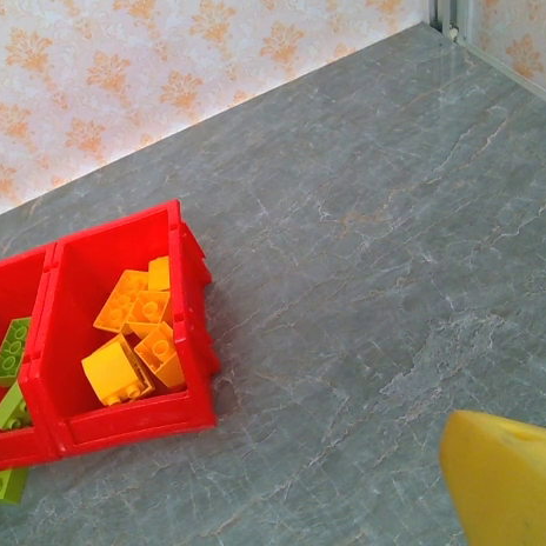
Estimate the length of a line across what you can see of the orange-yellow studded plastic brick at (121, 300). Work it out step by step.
True size ≈ 5.5 cm
Endpoints: (111, 331), (131, 271)
Apparent size = √((131 - 111)² + (331 - 271)²) = 63 px
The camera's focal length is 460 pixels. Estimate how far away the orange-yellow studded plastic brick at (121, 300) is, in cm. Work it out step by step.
Depth = focal length · true size / apparent size = 460 · 5.5 / 63 = 40.2 cm
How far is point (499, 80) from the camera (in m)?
0.452
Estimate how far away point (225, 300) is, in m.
0.406
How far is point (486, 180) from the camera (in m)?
0.384
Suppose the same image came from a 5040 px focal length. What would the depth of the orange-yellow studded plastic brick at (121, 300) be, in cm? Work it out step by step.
Depth = focal length · true size / apparent size = 5040 · 5.5 / 63 = 440.0 cm
